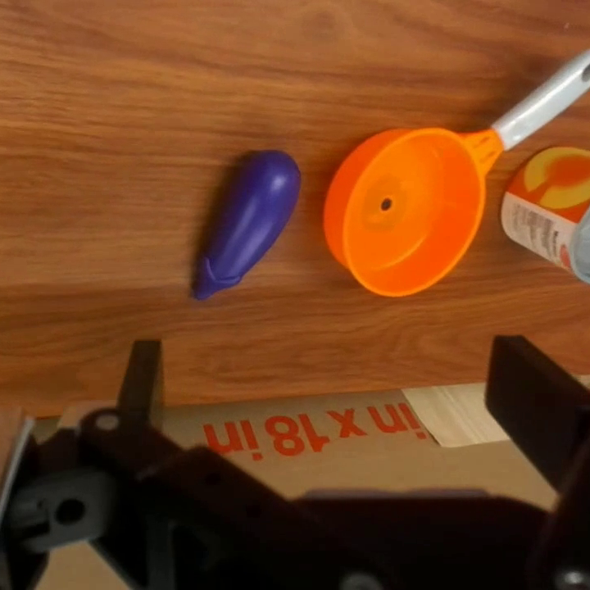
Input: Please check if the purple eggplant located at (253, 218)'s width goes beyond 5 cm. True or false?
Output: false
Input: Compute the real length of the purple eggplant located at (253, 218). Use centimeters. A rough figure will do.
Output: 7 cm
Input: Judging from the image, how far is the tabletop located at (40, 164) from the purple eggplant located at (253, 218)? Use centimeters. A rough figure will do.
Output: 10 cm
